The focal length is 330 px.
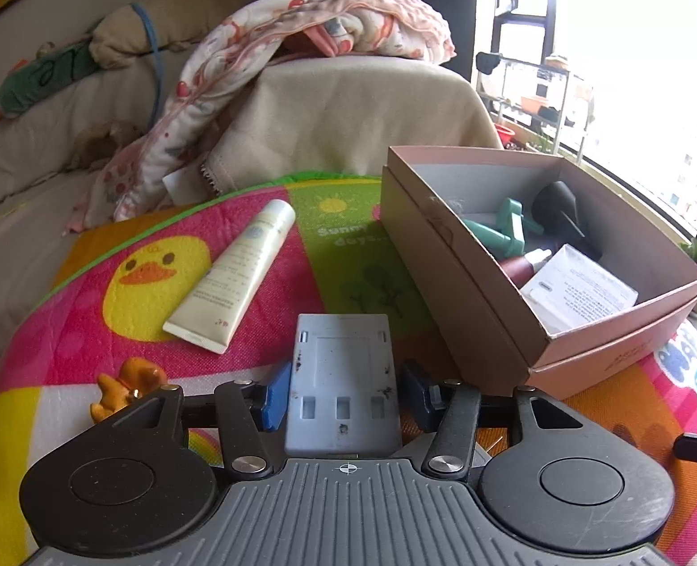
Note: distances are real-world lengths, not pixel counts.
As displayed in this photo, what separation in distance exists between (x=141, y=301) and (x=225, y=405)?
0.529ft

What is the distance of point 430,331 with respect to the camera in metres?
0.190

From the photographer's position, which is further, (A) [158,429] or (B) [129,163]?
(B) [129,163]

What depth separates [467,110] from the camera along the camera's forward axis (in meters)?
0.344

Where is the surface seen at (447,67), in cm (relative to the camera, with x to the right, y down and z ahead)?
(28.7, -62.3, 78.7)

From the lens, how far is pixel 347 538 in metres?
0.042

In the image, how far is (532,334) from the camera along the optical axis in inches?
4.24

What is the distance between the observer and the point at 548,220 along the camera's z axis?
0.255 meters

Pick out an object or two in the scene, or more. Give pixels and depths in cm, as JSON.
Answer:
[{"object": "orange figurine", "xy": [122, 389], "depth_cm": 12.0}, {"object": "sofa", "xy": [346, 111], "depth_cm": 32.4}, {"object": "flat grey-blue plastic block", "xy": [341, 380], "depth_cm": 12.7}, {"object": "cream tube", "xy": [231, 271], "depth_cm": 20.5}, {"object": "dark red bottle", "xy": [520, 266], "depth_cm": 20.6}, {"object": "open pink box", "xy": [457, 268], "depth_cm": 16.0}]

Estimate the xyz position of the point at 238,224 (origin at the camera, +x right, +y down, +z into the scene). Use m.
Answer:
(-0.095, -0.051, 0.275)

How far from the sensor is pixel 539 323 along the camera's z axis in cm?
10.4

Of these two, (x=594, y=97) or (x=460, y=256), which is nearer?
(x=460, y=256)

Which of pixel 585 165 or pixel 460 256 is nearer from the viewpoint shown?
pixel 460 256

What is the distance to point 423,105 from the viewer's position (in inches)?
13.20

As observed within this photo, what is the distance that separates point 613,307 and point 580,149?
216.1cm

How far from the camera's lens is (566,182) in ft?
0.898

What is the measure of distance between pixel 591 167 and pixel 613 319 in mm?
2271

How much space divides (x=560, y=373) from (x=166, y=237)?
29.7 centimetres
